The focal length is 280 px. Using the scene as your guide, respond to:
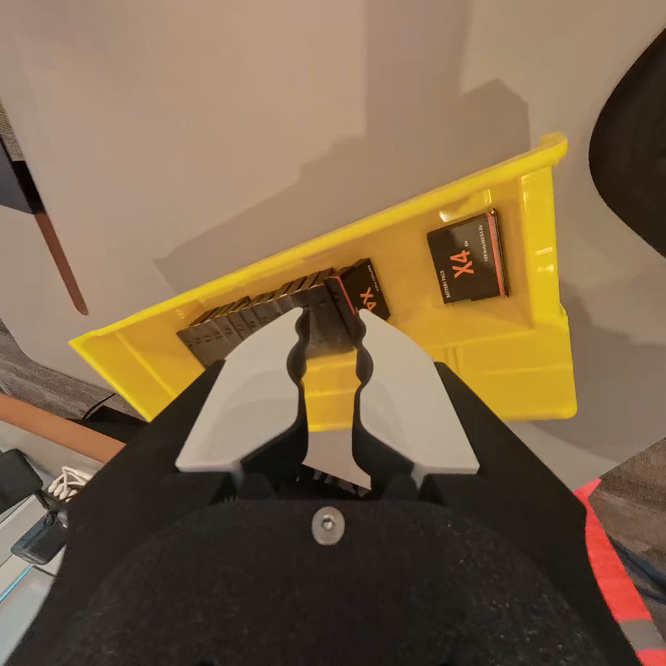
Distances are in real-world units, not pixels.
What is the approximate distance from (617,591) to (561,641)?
1.46 m

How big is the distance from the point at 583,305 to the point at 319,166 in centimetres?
19.9

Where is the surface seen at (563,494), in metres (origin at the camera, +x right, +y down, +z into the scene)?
(0.049, 0.034, 0.059)

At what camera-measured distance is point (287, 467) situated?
2.93 inches

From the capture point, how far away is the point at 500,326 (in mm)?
168

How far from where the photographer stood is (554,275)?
13.7 centimetres

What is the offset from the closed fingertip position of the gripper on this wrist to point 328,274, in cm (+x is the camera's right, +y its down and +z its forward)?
(-0.2, -3.3, 5.9)

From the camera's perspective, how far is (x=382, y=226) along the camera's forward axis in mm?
99

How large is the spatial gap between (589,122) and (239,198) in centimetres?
21.2

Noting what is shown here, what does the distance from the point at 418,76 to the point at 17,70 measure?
28.5 cm

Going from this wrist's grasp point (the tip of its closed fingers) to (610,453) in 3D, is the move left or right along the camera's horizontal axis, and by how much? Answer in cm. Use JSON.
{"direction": "right", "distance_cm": 24.8}

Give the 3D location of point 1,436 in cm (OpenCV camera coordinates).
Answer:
(-49.7, 15.5, 41.9)

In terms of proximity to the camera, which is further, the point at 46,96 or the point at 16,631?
the point at 16,631

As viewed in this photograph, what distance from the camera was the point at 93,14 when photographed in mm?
172

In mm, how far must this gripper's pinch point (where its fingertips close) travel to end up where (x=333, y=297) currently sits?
51

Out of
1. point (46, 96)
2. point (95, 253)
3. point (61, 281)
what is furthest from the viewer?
point (61, 281)

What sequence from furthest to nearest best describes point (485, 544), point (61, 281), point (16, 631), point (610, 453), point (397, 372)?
point (16, 631) → point (61, 281) → point (610, 453) → point (397, 372) → point (485, 544)

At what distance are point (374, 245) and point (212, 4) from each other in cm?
16.0

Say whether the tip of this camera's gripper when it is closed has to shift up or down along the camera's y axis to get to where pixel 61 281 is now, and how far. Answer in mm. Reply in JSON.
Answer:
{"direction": "up", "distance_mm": 50}

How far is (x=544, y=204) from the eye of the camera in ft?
0.40

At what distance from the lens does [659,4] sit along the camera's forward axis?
116 millimetres

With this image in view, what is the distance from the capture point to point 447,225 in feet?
0.60

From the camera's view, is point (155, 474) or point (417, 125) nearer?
point (155, 474)

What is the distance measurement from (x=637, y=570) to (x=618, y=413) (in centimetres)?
205.2

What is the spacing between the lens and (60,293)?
1.100ft

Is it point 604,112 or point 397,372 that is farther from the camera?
point 604,112

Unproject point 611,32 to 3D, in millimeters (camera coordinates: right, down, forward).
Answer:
(123, -133, 123)
